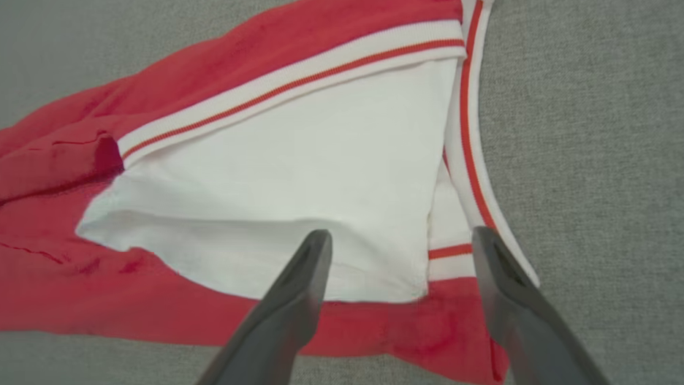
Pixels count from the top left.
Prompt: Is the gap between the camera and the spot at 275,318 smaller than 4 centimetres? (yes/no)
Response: no

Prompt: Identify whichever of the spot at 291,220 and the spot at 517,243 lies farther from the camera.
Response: spot at 291,220

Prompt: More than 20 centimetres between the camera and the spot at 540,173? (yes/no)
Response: no

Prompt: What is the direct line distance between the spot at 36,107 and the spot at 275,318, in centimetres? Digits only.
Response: 37.4

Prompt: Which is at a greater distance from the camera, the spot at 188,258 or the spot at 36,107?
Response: spot at 36,107

